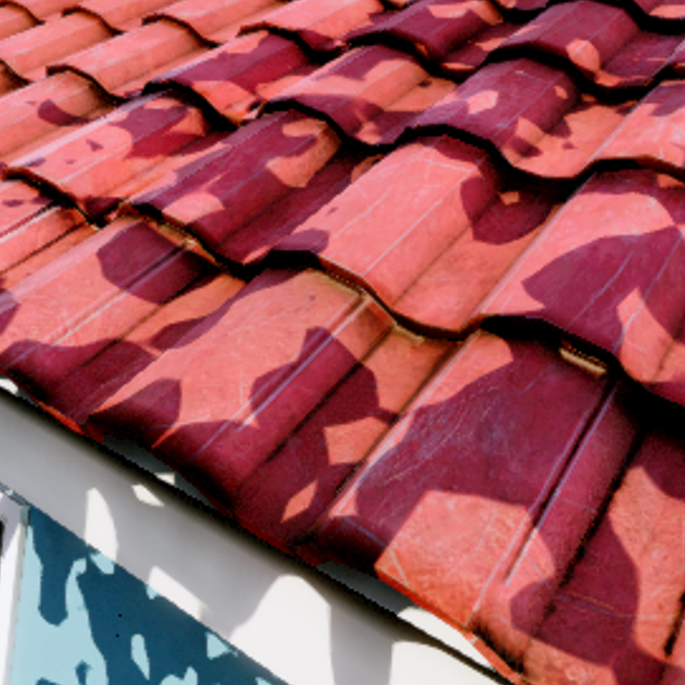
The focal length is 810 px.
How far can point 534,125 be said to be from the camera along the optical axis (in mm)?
2002

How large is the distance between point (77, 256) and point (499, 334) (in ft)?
3.25

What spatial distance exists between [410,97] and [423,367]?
1110 mm

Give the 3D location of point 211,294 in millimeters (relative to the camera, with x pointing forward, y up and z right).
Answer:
(1834, 120, -294)

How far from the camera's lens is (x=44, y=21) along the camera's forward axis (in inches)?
140

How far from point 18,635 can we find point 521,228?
2299 mm

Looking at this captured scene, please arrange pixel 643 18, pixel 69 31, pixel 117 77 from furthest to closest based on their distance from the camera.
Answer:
1. pixel 69 31
2. pixel 117 77
3. pixel 643 18

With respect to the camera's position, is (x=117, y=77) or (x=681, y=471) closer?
(x=681, y=471)

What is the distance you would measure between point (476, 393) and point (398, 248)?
44 centimetres

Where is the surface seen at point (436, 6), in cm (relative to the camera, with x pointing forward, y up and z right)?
(261, 116, 32)

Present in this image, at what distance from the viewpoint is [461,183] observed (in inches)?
72.2

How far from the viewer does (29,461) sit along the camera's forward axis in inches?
69.1

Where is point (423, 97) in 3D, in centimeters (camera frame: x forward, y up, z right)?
(233, 74, 24)

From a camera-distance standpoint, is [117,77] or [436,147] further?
[117,77]

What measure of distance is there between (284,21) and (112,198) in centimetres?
102

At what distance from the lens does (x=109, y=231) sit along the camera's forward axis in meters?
1.94

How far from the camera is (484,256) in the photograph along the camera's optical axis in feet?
5.67

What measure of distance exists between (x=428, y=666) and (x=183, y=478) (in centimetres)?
52

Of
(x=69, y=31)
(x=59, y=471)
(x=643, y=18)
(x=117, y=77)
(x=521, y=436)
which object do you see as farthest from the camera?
(x=69, y=31)

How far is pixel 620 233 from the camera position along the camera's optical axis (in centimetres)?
154

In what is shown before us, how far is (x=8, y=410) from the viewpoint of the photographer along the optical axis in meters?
1.78

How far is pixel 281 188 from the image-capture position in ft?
6.69

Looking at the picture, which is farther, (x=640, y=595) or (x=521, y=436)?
(x=521, y=436)
